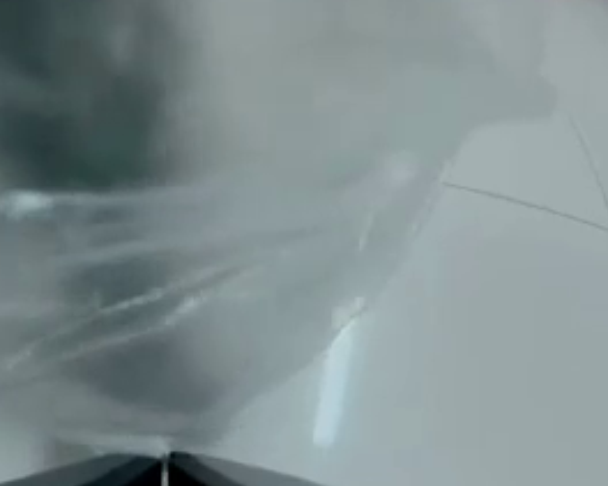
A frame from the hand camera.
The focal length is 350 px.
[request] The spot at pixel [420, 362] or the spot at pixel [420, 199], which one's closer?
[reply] The spot at pixel [420, 362].
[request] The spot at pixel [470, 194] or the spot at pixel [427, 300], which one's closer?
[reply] The spot at pixel [427, 300].
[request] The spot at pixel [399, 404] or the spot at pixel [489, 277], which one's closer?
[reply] The spot at pixel [399, 404].
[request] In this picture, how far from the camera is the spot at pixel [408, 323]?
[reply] ~303 millimetres.
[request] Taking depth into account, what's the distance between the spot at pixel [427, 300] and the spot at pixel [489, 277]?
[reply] ~72 millimetres.
